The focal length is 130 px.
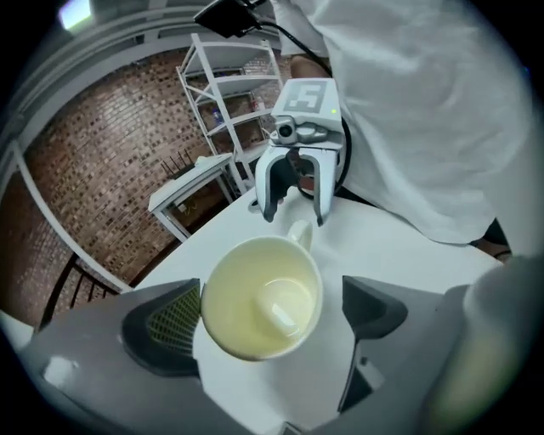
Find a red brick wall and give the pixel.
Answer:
[93, 169]

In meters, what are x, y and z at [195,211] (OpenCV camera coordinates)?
(-1.189, -0.068, 1.751)

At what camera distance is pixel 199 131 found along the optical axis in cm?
149.0

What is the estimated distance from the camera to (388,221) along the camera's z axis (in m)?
0.18

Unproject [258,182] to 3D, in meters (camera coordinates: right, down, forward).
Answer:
(-0.021, -0.048, 0.175)

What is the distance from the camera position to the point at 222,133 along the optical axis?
169.0 cm

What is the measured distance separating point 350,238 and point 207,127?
2.21 meters

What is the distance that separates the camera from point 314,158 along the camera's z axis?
5.97 inches

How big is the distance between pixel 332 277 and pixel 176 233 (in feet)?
4.18

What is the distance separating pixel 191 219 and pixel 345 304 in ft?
6.94

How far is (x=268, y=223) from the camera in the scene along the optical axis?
0.26 meters

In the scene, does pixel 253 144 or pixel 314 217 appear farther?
pixel 253 144

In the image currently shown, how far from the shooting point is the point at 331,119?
118mm

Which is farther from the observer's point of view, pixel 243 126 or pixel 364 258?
pixel 243 126

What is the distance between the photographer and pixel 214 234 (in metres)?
0.27

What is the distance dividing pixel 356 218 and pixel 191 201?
6.584ft

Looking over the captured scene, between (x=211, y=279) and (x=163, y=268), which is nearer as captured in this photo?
(x=211, y=279)

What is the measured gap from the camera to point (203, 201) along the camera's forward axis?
1807 millimetres
